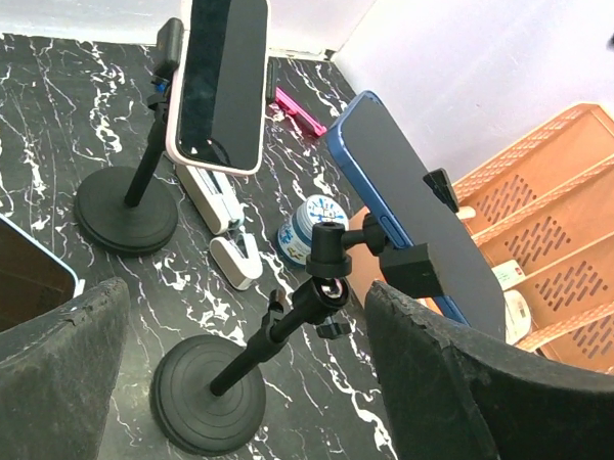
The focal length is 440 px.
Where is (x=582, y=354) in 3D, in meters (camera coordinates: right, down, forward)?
(0.405, 0.185, 0.701)

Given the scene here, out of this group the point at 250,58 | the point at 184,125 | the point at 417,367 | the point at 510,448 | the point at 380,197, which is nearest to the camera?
the point at 510,448

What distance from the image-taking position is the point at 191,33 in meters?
0.299

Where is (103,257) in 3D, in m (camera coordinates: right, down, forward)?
(-0.208, 0.028, 0.430)

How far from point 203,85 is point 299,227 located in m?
0.259

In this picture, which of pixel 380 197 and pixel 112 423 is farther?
pixel 112 423

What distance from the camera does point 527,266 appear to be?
74.8 cm

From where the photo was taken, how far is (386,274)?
7.94 inches

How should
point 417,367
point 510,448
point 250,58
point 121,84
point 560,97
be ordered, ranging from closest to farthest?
1. point 510,448
2. point 417,367
3. point 250,58
4. point 121,84
5. point 560,97

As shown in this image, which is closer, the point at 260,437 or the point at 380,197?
the point at 380,197

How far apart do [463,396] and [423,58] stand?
849 millimetres

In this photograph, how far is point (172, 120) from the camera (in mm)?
290

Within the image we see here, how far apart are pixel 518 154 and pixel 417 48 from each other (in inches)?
11.37

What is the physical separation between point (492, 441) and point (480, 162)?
2.546 feet

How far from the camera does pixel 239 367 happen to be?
35.2 centimetres

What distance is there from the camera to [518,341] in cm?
69.7

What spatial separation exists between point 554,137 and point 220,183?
19.46 inches

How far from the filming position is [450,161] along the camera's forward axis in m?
0.827

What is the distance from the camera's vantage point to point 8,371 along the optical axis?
6.9 cm

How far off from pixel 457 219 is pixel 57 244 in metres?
0.362

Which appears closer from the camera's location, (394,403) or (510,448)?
(510,448)

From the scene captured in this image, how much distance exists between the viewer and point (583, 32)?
2.182 ft

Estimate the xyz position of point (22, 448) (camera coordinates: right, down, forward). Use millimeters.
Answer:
(-52, 40, 73)
